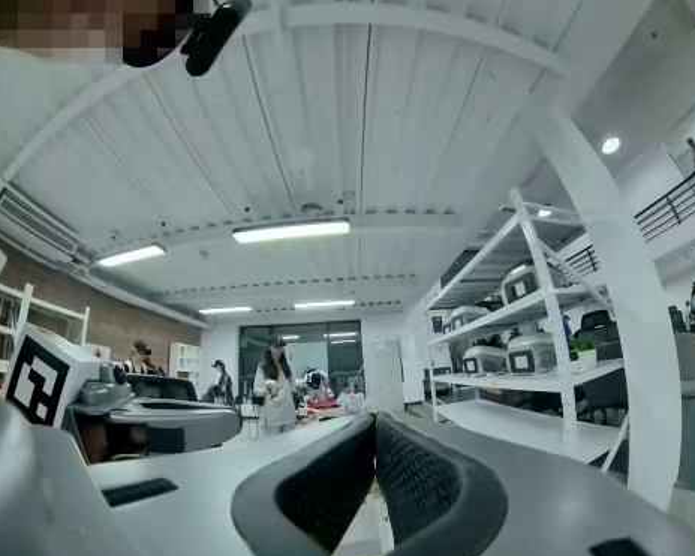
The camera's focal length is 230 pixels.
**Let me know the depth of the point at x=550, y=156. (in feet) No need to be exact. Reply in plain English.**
Roughly 4 feet from the viewpoint.

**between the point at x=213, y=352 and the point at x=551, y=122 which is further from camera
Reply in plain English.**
The point at x=213, y=352 is further away.

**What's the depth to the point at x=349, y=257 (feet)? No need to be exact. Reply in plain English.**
The depth is 12 feet.

